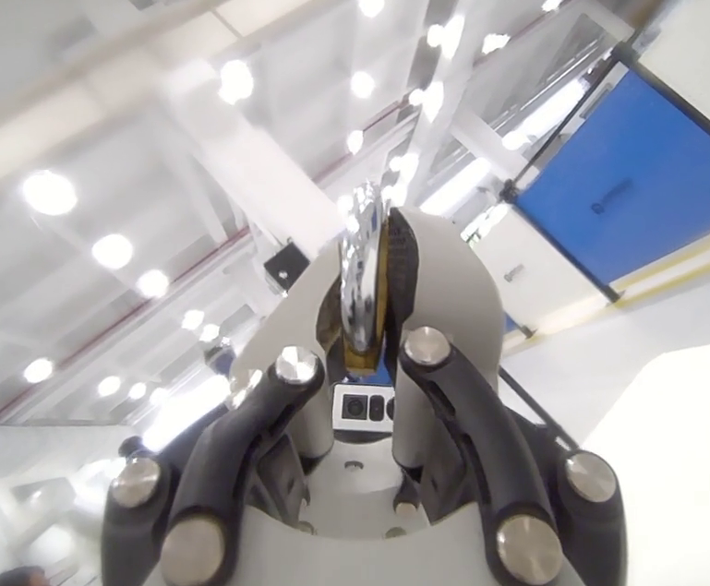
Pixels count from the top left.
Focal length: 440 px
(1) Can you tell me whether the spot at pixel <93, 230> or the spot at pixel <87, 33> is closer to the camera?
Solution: the spot at pixel <87, 33>
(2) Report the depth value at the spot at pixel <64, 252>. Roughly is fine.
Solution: 4.5 m
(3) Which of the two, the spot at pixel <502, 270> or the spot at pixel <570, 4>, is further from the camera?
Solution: the spot at pixel <570, 4>
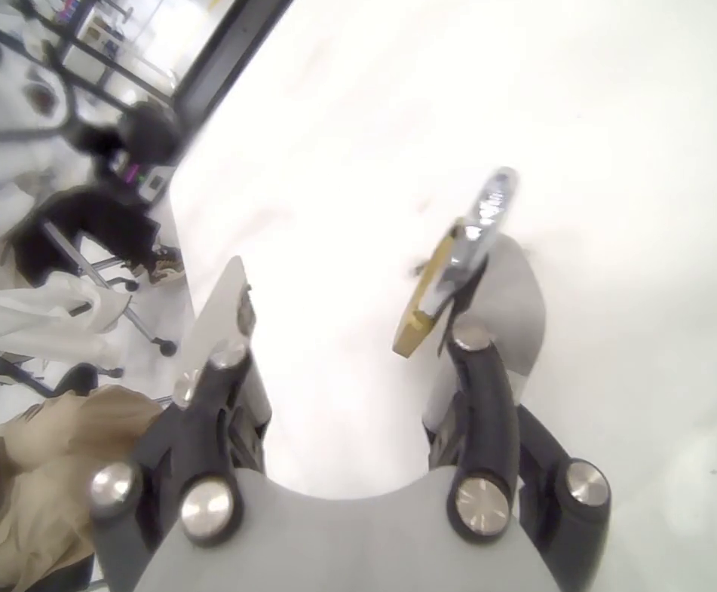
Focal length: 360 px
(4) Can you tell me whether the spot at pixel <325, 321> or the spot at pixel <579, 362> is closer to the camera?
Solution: the spot at pixel <579, 362>
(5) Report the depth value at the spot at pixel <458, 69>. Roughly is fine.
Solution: 0.2 m
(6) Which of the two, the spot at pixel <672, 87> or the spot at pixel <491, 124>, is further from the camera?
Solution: the spot at pixel <491, 124>
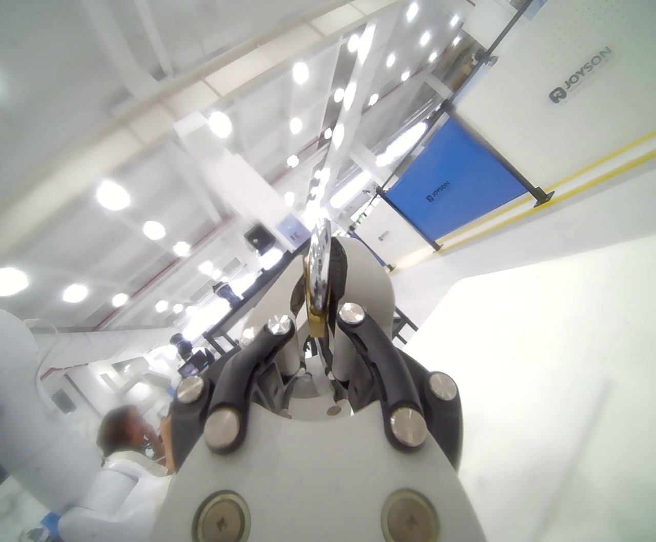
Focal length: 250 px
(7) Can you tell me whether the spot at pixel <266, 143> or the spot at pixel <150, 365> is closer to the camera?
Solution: the spot at pixel <266, 143>
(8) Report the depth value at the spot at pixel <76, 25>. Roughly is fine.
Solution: 2.0 m
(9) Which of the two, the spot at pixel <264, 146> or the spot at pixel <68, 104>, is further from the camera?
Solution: the spot at pixel <264, 146>
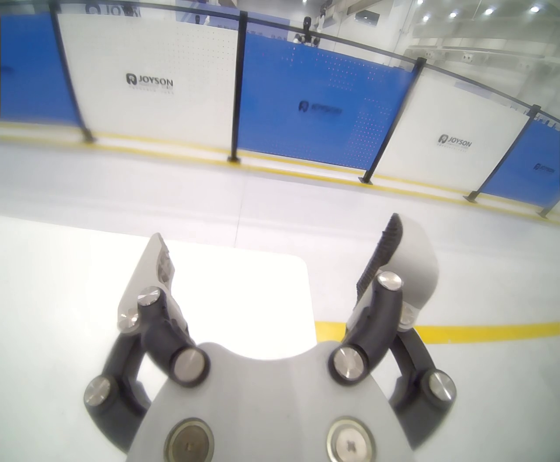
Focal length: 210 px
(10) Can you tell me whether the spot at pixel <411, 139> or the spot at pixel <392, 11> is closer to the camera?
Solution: the spot at pixel <392, 11>
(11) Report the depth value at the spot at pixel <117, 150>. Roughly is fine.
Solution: 1.9 m
